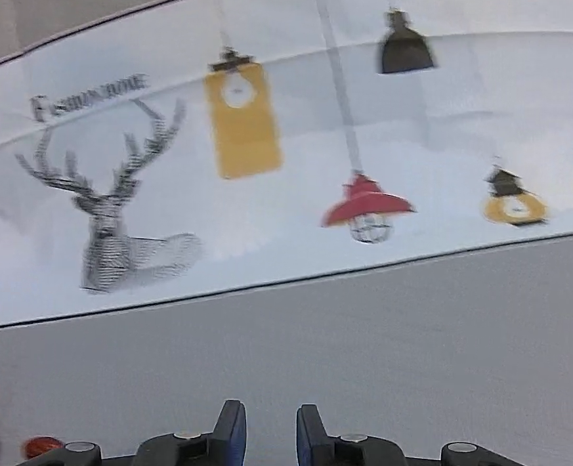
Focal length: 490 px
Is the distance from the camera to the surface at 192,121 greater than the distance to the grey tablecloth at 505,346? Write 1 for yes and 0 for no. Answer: 1
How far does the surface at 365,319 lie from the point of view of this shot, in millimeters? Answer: The surface at 365,319 sits about 359 millimeters away.
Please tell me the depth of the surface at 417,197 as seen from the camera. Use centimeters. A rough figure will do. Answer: Around 45 centimeters.
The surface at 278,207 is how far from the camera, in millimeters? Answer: I'd estimate 465 millimeters.
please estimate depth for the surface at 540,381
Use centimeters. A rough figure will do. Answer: About 28 centimeters from the camera.
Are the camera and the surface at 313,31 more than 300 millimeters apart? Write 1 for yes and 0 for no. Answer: 1
